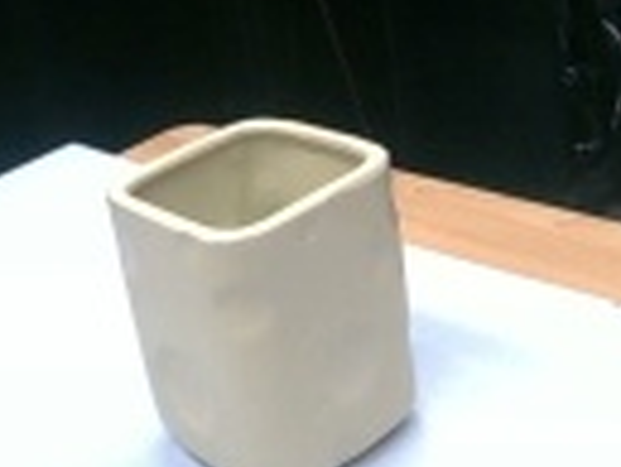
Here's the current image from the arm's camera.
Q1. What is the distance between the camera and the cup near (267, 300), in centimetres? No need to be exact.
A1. 34 centimetres

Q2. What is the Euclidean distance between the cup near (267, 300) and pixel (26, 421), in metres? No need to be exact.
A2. 0.16 metres

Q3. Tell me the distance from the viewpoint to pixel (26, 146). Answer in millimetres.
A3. 1497 millimetres

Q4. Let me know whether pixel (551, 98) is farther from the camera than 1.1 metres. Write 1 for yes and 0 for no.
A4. 1

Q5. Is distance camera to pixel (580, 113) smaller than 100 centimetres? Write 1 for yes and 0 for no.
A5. 0

